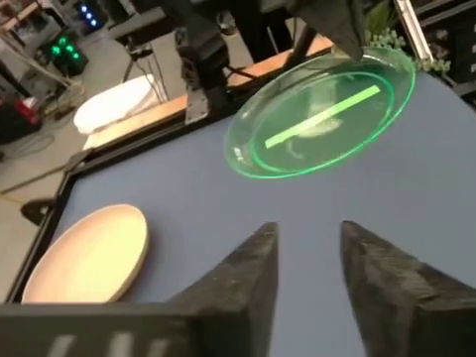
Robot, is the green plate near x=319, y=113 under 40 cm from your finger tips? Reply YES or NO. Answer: YES.
